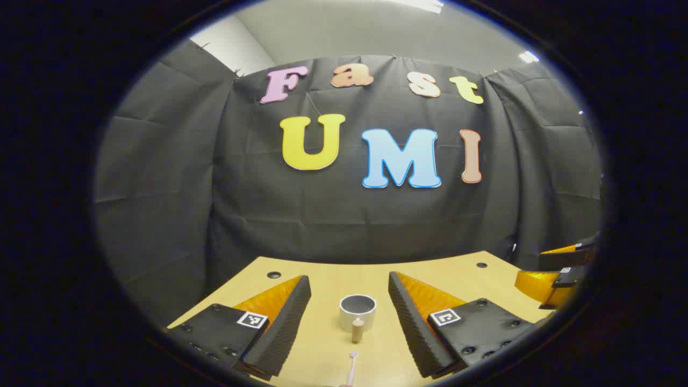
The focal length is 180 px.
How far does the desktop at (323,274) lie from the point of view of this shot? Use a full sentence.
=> Measured from the camera, the desktop at (323,274) is 17.0 in away.
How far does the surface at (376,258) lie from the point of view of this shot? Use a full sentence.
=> Measured from the camera, the surface at (376,258) is 23.1 in away.
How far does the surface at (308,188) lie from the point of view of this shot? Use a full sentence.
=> Measured from the camera, the surface at (308,188) is 23.5 in away.
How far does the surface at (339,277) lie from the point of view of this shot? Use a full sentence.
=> Measured from the camera, the surface at (339,277) is 16.5 in away.
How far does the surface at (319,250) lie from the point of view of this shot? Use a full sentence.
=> Measured from the camera, the surface at (319,250) is 23.5 in away.
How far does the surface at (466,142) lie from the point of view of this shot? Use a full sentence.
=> Measured from the camera, the surface at (466,142) is 21.3 in away.
